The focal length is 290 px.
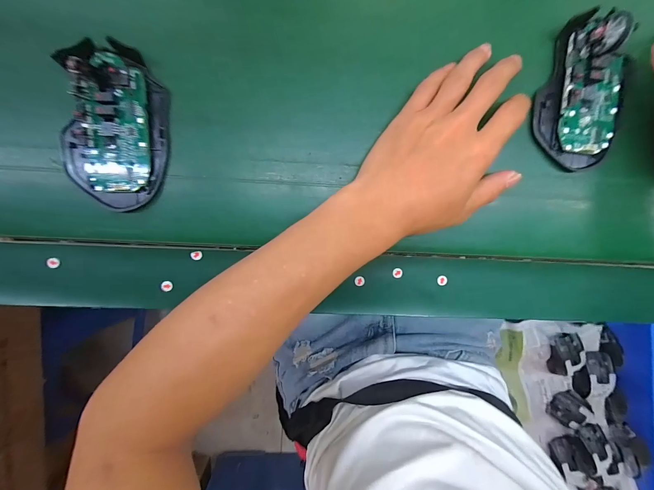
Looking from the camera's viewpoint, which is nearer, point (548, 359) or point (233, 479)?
point (548, 359)

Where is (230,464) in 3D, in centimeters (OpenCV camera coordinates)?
(-30.3, 68.8, 92.3)

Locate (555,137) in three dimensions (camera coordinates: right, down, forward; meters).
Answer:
(0.186, -0.088, 0.240)

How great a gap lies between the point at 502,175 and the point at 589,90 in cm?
10.1

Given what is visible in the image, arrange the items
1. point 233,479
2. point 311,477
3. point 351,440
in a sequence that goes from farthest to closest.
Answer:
point 233,479 > point 311,477 > point 351,440

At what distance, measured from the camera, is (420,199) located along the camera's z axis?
0.642ft

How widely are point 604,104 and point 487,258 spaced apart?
0.493 ft

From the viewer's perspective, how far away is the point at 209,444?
0.93m

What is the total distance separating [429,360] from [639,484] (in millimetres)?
743

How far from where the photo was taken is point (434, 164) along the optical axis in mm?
197

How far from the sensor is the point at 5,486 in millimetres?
477

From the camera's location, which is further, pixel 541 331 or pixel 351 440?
pixel 541 331

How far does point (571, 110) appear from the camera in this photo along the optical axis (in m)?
0.23

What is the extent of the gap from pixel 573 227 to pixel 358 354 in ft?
0.89

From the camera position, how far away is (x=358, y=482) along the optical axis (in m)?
0.29

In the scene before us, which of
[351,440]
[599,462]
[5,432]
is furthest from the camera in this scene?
[599,462]

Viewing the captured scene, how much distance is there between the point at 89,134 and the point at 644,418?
1059mm

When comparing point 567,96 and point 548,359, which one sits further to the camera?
point 548,359

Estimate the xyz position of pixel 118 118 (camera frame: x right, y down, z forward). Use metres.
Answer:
(-0.155, -0.094, 0.218)

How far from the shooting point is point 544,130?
0.24m

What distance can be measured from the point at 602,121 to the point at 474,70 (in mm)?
120

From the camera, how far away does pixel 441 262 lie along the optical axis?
24.8 cm

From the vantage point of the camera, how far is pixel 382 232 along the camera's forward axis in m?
0.20
